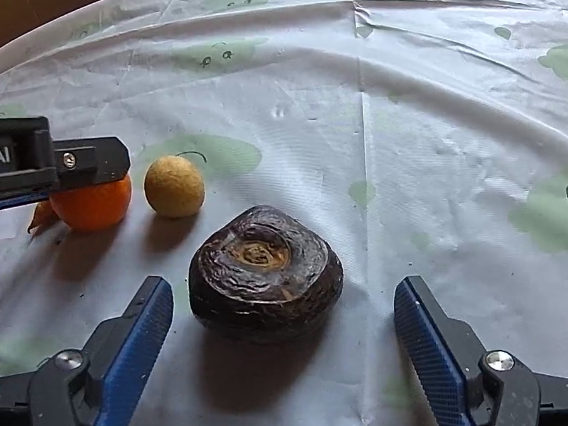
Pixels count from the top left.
<question>how far away is the dark shrivelled fruit from the camera in this shot
In centimetres, please. Round it.</question>
<answer>11 cm.</answer>
<question>What's the dark shrivelled fruit's width, in centimetres? Round it.</question>
<answer>4 cm.</answer>
